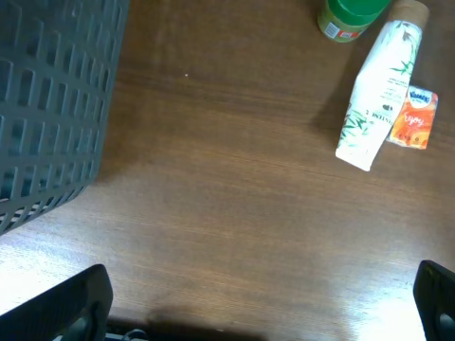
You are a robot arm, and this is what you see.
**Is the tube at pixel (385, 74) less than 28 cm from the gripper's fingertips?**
No.

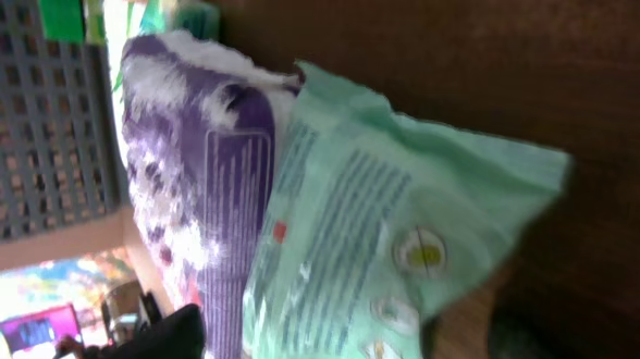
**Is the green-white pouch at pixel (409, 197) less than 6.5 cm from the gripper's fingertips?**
Yes.

